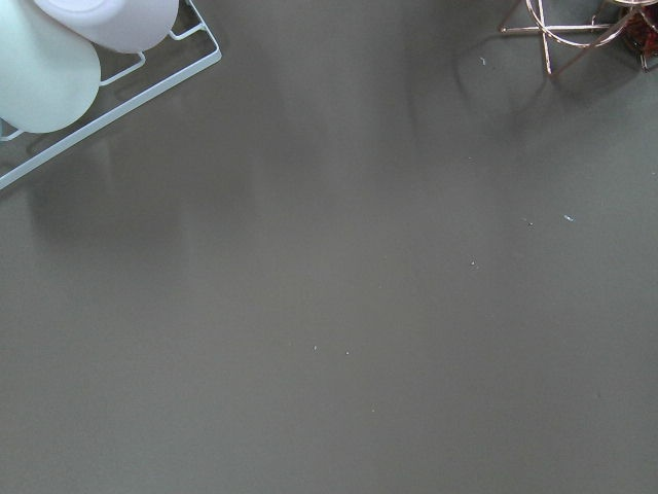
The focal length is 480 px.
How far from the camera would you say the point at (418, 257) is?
40.4 centimeters
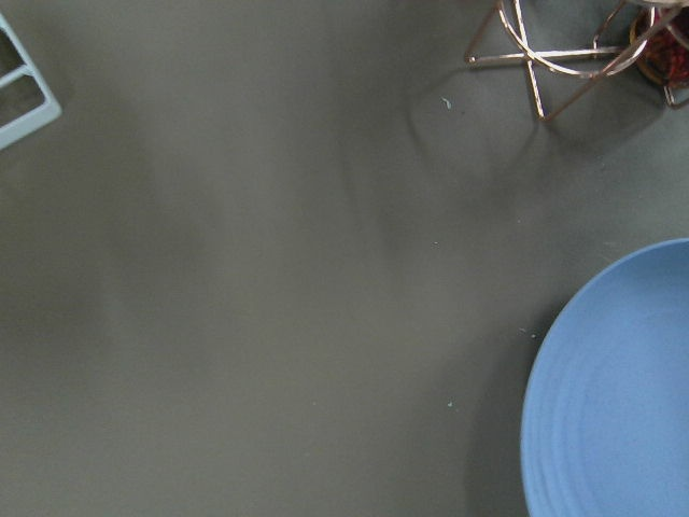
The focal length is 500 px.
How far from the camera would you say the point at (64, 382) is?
26.4 centimeters
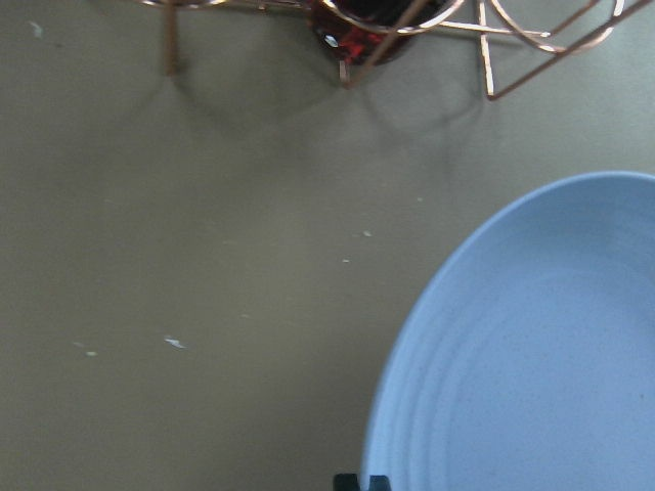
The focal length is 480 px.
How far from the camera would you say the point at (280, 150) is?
24.0 centimeters
